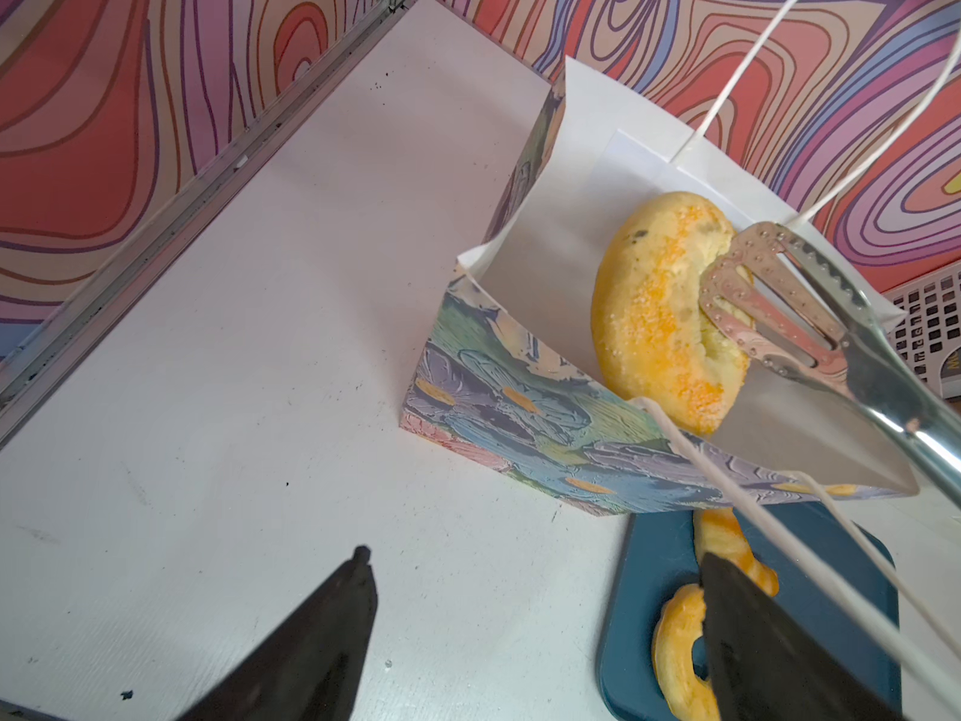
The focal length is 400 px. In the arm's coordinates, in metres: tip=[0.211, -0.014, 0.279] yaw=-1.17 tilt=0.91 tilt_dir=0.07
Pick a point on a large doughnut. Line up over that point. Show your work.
Large doughnut: pixel (669, 358)
Going straight down, the gripper lands at: (406, 542)
Error right in the picture: about 0.069 m
Error up in the picture: about 0.072 m
Picture right, in the arm's axes = (cos(yaw), sin(yaw)) = (cos(-1.17), sin(-1.17)) = (0.390, -0.921)
Picture up, in the arm's axes = (-sin(yaw), cos(yaw)) = (0.921, 0.390)
Move = error right * picture right + error up * picture up = 0.069 * (0.390, -0.921) + 0.072 * (0.921, 0.390) = (0.093, -0.035) m
Goal = tip + move = (0.211, -0.014) + (0.093, -0.035) = (0.304, -0.049) m
Length of the move = sqrt(0.093^2 + (-0.035)^2) = 0.099 m
Lined up before the move (within 0.02 m)? 0.099 >= 0.02, so no
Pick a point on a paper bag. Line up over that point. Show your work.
Paper bag: pixel (509, 399)
Going straight down, the gripper lands at: (406, 542)
Error right in the picture: about 0.013 m
Error up in the picture: about 0.059 m
Picture right, in the arm's axes = (cos(yaw), sin(yaw)) = (cos(-1.17), sin(-1.17)) = (0.390, -0.921)
Picture up, in the arm's axes = (-sin(yaw), cos(yaw)) = (0.921, 0.390)
Move = error right * picture right + error up * picture up = 0.013 * (0.390, -0.921) + 0.059 * (0.921, 0.390) = (0.059, 0.011) m
Goal = tip + move = (0.211, -0.014) + (0.059, 0.011) = (0.270, -0.003) m
Length of the move = sqrt(0.059^2 + 0.011^2) = 0.060 m
Lined up before the move (within 0.02 m)? 0.060 >= 0.02, so no
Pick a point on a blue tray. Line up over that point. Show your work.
Blue tray: pixel (660, 566)
Going straight down, the gripper lands at: (406, 542)
Error right in the picture: about 0.243 m
Error up in the picture: about -0.025 m
Picture right, in the arm's axes = (cos(yaw), sin(yaw)) = (cos(-1.17), sin(-1.17)) = (0.390, -0.921)
Picture up, in the arm's axes = (-sin(yaw), cos(yaw)) = (0.921, 0.390)
Move = error right * picture right + error up * picture up = 0.243 * (0.390, -0.921) + (-0.025) * (0.921, 0.390) = (0.072, -0.234) m
Goal = tip + move = (0.211, -0.014) + (0.072, -0.234) = (0.283, -0.248) m
Length of the move = sqrt(0.072^2 + (-0.234)^2) = 0.245 m
Lined up before the move (within 0.02 m)? 0.245 >= 0.02, so no
